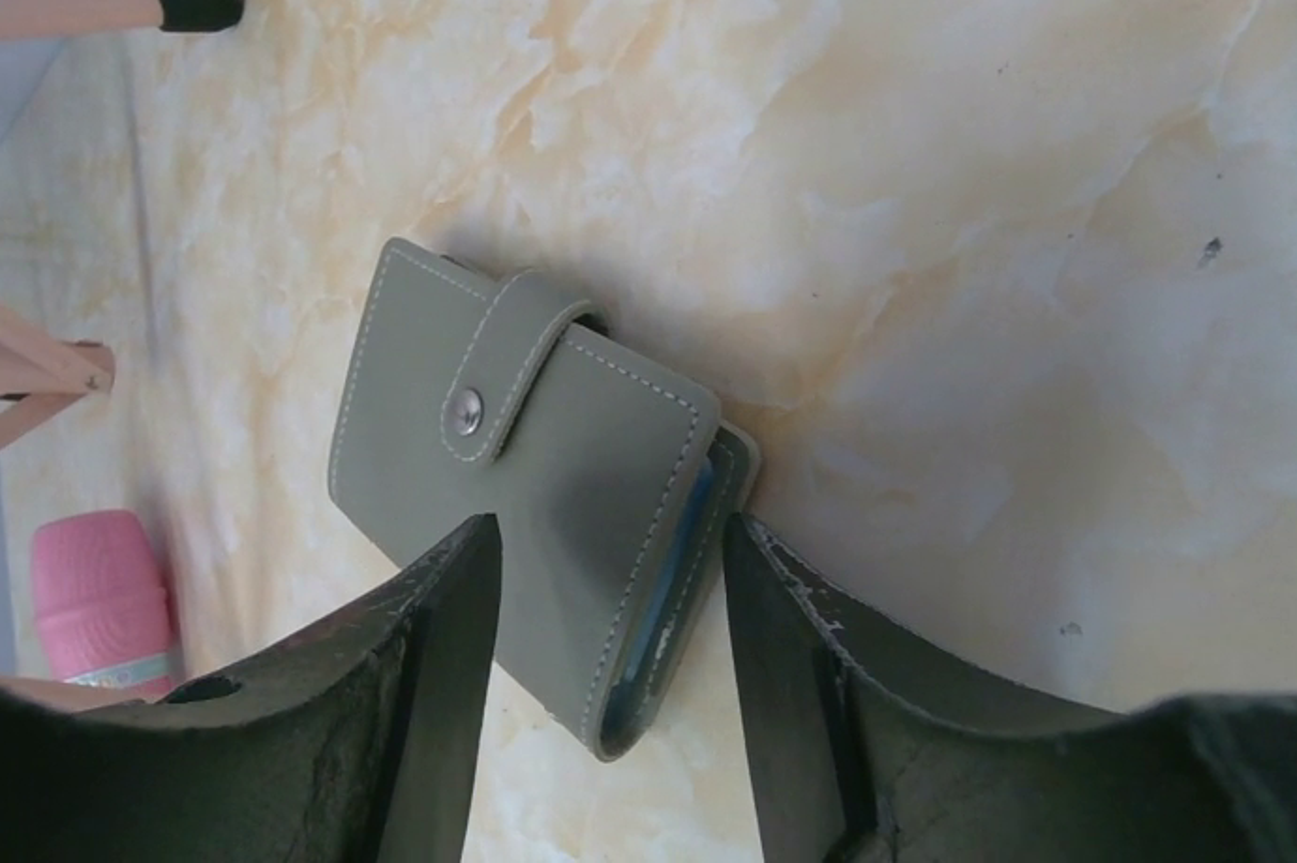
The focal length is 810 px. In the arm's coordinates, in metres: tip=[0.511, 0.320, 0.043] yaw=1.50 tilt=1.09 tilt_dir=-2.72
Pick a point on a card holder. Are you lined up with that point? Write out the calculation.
Card holder: pixel (509, 417)
Going straight down, the gripper lands at: (613, 530)
Error right in the image ≈ -0.024 m
Error up in the image ≈ 0.021 m
Image right, in the arm's axes = (cos(yaw), sin(yaw)) = (cos(1.50), sin(1.50)) = (0.071, 0.997)
Image up, in the arm's axes = (-sin(yaw), cos(yaw)) = (-0.997, 0.071)
Move = error right * image right + error up * image up = -0.024 * (0.071, 0.997) + 0.021 * (-0.997, 0.071) = (-0.023, -0.022) m
Goal = tip + move = (0.511, 0.320) + (-0.023, -0.022) = (0.488, 0.298) m
Distance to move = sqrt((-0.023)^2 + (-0.022)^2) = 0.032 m
Lined up (within 0.02 m)? 0.032 >= 0.02, so no
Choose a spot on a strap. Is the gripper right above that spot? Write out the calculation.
Strap: pixel (537, 308)
Going straight down, the gripper lands at: (613, 530)
Error right in the image ≈ -0.017 m
Error up in the image ≈ 0.043 m
Image right, in the arm's axes = (cos(yaw), sin(yaw)) = (cos(1.50), sin(1.50)) = (0.071, 0.997)
Image up, in the arm's axes = (-sin(yaw), cos(yaw)) = (-0.997, 0.071)
Move = error right * image right + error up * image up = -0.017 * (0.071, 0.997) + 0.043 * (-0.997, 0.071) = (-0.044, -0.014) m
Goal = tip + move = (0.511, 0.320) + (-0.044, -0.014) = (0.467, 0.306) m
Distance to move = sqrt((-0.044)^2 + (-0.014)^2) = 0.046 m
Lined up (within 0.02 m)? 0.046 >= 0.02, so no
